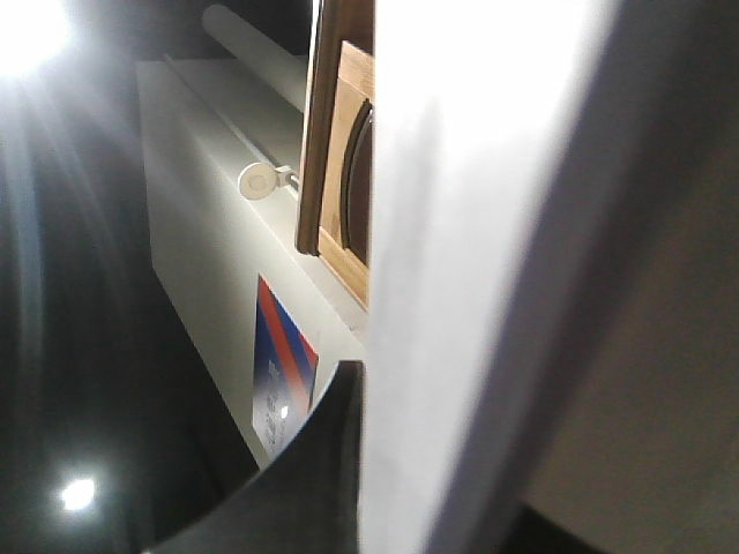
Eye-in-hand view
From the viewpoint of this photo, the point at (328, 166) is 106.0 cm away.
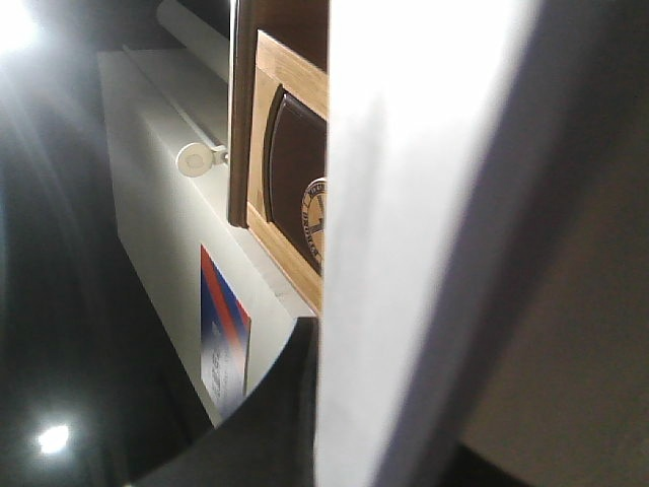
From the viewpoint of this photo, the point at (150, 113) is 175.6 cm away.
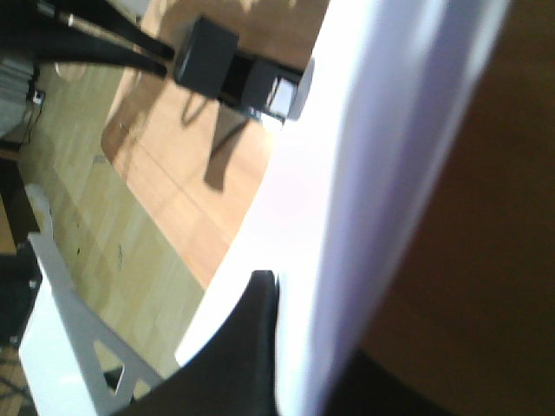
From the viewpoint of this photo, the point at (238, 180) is 27.6 cm away.
